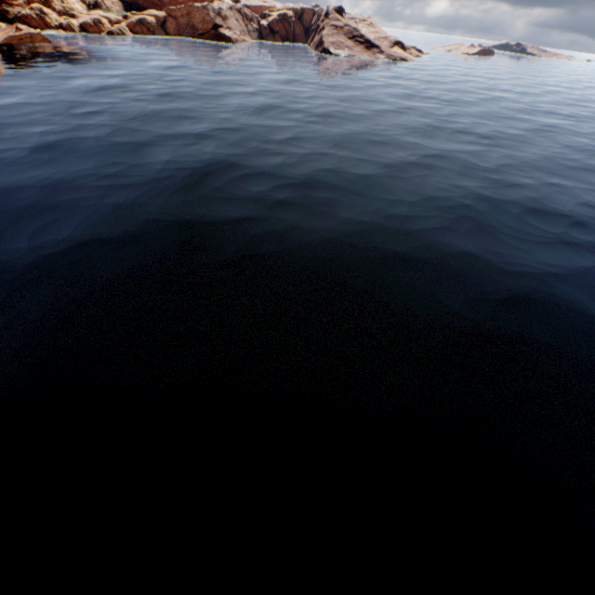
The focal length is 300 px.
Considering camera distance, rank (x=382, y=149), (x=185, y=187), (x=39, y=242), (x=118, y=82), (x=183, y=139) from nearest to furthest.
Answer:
(x=39, y=242), (x=185, y=187), (x=183, y=139), (x=382, y=149), (x=118, y=82)

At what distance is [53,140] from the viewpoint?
2344cm

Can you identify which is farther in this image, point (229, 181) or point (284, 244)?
point (229, 181)

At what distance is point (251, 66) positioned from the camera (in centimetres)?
5922

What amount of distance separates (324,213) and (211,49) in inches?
3179

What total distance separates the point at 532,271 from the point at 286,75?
57099 millimetres

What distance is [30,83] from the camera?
117 ft

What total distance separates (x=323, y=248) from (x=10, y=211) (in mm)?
16960

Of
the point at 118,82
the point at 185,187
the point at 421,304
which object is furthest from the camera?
the point at 118,82

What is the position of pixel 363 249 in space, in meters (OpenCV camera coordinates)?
(3.57, -2.61, 16.19)

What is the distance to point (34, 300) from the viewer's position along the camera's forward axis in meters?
11.7

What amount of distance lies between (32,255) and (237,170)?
45.5 ft

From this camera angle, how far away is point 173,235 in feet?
51.2

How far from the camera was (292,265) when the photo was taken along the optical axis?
1469 cm

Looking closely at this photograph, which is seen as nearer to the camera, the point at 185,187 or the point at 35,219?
the point at 35,219

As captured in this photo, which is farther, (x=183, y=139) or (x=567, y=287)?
(x=183, y=139)

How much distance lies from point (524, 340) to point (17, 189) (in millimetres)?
27937

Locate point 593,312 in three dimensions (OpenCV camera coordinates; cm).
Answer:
(1390, 72, 1396)

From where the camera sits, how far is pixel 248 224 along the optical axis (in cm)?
1705

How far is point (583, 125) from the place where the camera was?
146 ft

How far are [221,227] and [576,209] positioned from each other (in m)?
25.9

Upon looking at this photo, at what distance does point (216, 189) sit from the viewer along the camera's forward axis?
1991 cm

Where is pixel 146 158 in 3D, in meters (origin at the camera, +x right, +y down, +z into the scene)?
(-11.47, -10.56, 22.59)
